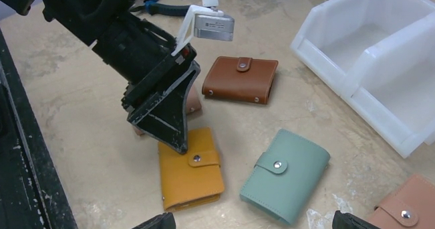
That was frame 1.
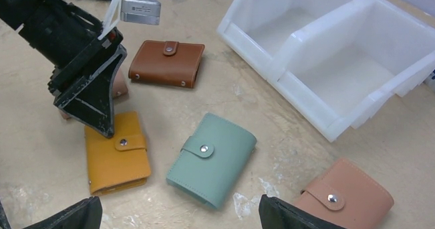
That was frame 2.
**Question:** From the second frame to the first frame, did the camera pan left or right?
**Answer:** left

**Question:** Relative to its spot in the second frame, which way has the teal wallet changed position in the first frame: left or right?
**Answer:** right

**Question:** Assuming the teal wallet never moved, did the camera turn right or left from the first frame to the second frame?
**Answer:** right

